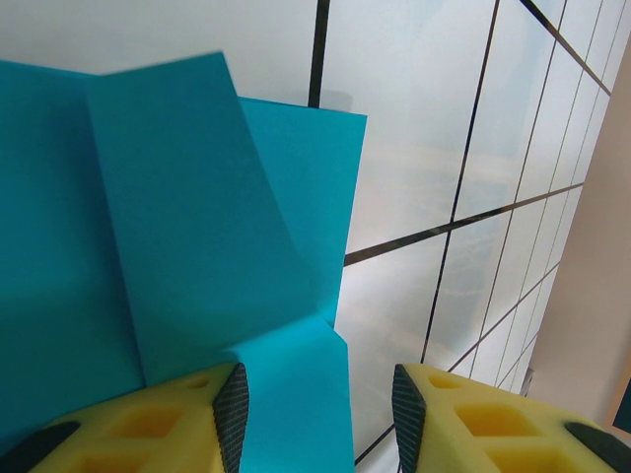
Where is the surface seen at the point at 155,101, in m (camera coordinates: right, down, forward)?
(-0.026, -0.022, 0.063)

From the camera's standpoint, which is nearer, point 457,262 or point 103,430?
point 103,430

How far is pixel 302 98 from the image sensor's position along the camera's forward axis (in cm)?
8.8

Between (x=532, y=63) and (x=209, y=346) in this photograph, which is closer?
(x=209, y=346)

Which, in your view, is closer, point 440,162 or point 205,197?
point 205,197

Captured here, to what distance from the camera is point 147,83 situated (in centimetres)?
6.1

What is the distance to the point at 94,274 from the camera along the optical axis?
0.063 meters

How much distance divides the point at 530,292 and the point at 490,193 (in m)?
0.233

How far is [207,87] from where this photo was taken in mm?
69

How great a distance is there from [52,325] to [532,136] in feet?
0.864

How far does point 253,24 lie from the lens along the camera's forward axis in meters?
0.074

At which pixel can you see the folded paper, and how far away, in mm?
(177,217), 70 mm

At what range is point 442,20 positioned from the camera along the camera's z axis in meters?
0.124

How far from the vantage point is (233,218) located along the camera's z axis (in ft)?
0.259

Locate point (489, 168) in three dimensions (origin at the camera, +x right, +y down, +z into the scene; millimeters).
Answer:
(89, -35, 195)

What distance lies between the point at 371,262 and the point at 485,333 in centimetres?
20.0

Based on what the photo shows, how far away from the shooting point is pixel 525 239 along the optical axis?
300 millimetres

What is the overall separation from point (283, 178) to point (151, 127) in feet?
0.102
